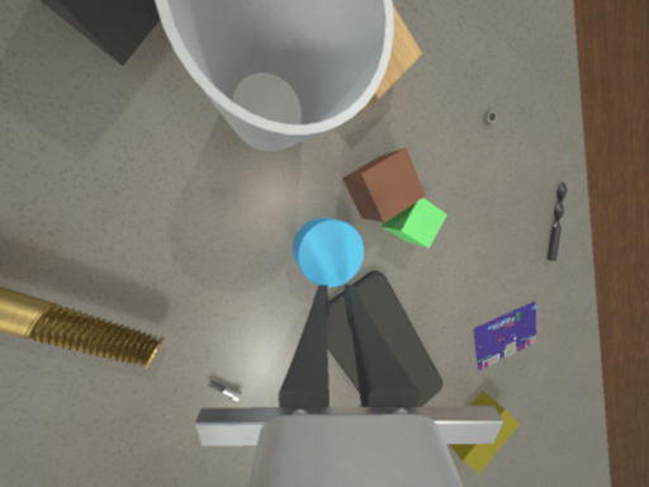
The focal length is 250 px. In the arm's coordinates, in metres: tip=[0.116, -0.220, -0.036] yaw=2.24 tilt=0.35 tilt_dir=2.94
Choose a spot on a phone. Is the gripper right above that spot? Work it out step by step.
Phone: pixel (389, 327)
Where the gripper would land: (332, 285)
Error right in the picture ≈ 0.059 m
Error up in the picture ≈ -0.052 m
Picture right, in the arm's axes = (cos(yaw), sin(yaw)) = (cos(2.24), sin(2.24)) = (-0.620, 0.784)
Picture up, in the arm's axes = (-sin(yaw), cos(yaw)) = (-0.784, -0.620)
Move = error right · picture right + error up · picture up = 0.059 · (-0.620, 0.784) + (-0.052) · (-0.784, -0.620) = (0.004, 0.078) m
Target = tip + move = (0.116, -0.220) + (0.004, 0.078) = (0.120, -0.142) m
Length of the move = √(0.004² + 0.078²) = 0.078 m
Lined up (within 0.02 m)? 0.078 ≥ 0.02, so no
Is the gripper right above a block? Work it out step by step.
Block: pixel (384, 187)
Where the gripper would land: (332, 285)
Error right in the picture ≈ 0.032 m
Error up in the picture ≈ 0.068 m
Picture right, in the arm's axes = (cos(yaw), sin(yaw)) = (cos(2.24), sin(2.24)) = (-0.620, 0.784)
Picture up, in the arm's axes = (-sin(yaw), cos(yaw)) = (-0.784, -0.620)
Move = error right · picture right + error up · picture up = 0.032 · (-0.620, 0.784) + 0.068 · (-0.784, -0.620) = (-0.073, -0.017) m
Target = tip + move = (0.116, -0.220) + (-0.073, -0.017) = (0.043, -0.237) m
Length of the move = √((-0.073)² + (-0.017)²) = 0.075 m
Lined up (within 0.02 m)? 0.075 ≥ 0.02, so no
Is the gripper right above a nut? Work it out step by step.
Nut: pixel (492, 117)
Where the gripper would land: (332, 285)
Error right in the picture ≈ 0.154 m
Error up in the picture ≈ 0.130 m
Picture right, in the arm's axes = (cos(yaw), sin(yaw)) = (cos(2.24), sin(2.24)) = (-0.620, 0.784)
Picture up, in the arm's axes = (-sin(yaw), cos(yaw)) = (-0.784, -0.620)
Move = error right · picture right + error up · picture up = 0.154 · (-0.620, 0.784) + 0.130 · (-0.784, -0.620) = (-0.197, 0.040) m
Target = tip + move = (0.116, -0.220) + (-0.197, 0.040) = (-0.081, -0.180) m
Length of the move = √((-0.197)² + 0.040²) = 0.201 m
Lined up (within 0.02 m)? 0.201 ≥ 0.02, so no
